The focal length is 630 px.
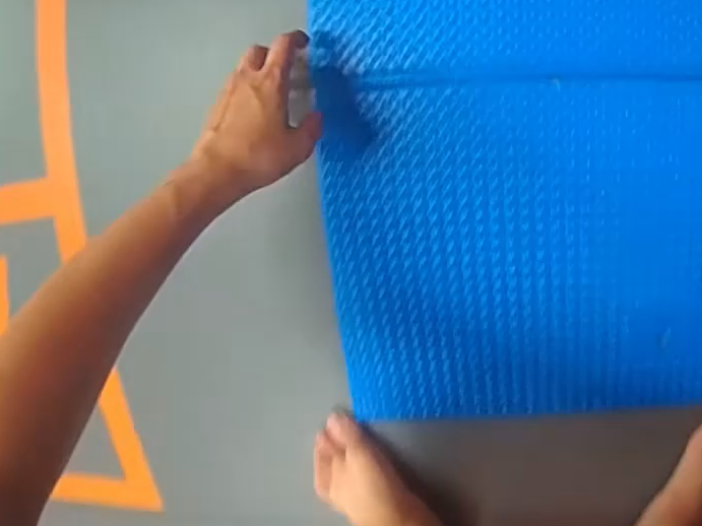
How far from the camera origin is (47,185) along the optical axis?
0.609 meters

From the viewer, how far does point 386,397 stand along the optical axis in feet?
1.973

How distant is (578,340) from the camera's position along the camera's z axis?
0.548 m

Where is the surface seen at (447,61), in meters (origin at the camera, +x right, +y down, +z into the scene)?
(0.072, -0.167, 0.494)

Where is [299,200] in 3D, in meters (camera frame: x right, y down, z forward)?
(-0.048, -0.056, 0.563)

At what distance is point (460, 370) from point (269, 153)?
286 millimetres

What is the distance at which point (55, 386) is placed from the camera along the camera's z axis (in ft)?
0.944

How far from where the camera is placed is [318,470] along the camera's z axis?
0.648 m

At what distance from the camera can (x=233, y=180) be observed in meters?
0.398

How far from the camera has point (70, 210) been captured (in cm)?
61.4

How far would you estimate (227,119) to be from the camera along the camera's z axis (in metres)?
0.417

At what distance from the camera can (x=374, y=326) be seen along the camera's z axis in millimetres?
581

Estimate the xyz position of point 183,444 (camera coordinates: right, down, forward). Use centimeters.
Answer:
(-19.3, 18.9, 65.1)
